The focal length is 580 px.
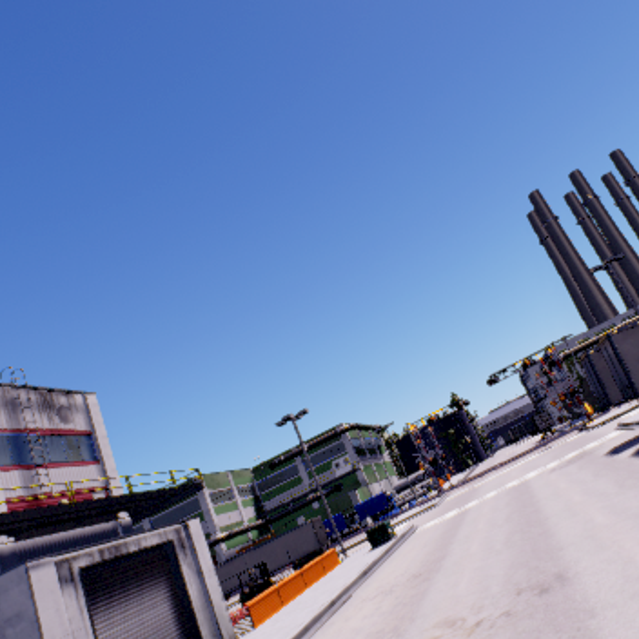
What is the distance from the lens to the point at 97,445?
3571 centimetres

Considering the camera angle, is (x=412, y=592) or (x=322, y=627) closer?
(x=412, y=592)

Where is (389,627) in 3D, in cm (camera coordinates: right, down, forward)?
(179, 723, 1420)

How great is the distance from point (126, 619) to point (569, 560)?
14.6m

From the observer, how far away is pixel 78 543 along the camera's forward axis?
3132cm

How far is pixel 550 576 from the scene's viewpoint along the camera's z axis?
11123 mm

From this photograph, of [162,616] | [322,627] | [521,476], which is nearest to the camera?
[322,627]

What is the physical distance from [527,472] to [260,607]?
2023cm

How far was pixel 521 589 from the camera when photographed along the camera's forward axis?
11.3 meters

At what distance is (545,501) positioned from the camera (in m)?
21.1

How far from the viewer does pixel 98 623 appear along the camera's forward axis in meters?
19.1

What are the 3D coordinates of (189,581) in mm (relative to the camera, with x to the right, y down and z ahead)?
(-4523, 9635, 23342)

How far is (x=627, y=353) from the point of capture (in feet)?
71.6

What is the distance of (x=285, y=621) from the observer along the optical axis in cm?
2278

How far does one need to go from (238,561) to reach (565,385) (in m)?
36.7

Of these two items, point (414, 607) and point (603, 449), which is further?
point (603, 449)

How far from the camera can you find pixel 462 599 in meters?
13.1

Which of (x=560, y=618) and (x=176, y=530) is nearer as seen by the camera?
(x=560, y=618)

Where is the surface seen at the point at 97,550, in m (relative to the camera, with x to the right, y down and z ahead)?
(-6.62, 7.08, 19.88)

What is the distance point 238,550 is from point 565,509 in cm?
6511

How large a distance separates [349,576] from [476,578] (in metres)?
14.1

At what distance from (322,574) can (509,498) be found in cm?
1201

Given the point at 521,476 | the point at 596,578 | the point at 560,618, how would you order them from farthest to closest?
the point at 521,476 > the point at 596,578 > the point at 560,618
